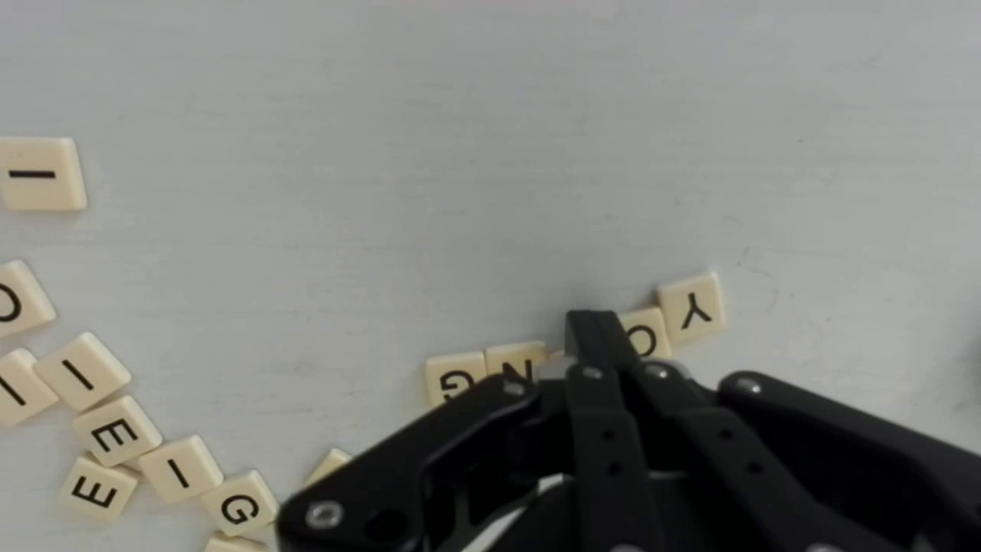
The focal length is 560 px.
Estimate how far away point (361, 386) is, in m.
0.175
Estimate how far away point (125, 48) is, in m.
0.140
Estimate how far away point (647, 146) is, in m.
0.159
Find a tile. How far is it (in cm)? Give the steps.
Location: (28, 313)
Edge pixels: (8, 262), (29, 329)
Size in pixels = √((29 - 8)² + (329 - 262)²) = 70 px
Physical size ≈ 1.9 cm
Distance = focal length · physical size / size in pixels = 560 · 1.9 / 70 = 15.2 cm
